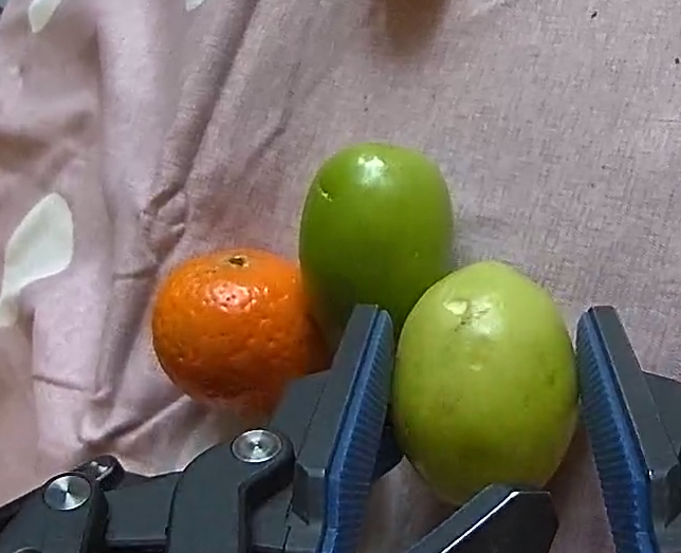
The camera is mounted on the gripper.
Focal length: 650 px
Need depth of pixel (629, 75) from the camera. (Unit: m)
It's about 0.133 m away.

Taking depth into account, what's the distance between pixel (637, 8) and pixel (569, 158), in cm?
They're about 4.1 cm apart.

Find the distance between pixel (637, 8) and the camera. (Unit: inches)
The depth is 5.3 in.

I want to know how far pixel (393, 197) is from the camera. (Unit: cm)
13.3 cm.

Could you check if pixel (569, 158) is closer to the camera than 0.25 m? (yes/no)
yes

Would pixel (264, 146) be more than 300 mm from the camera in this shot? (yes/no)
no

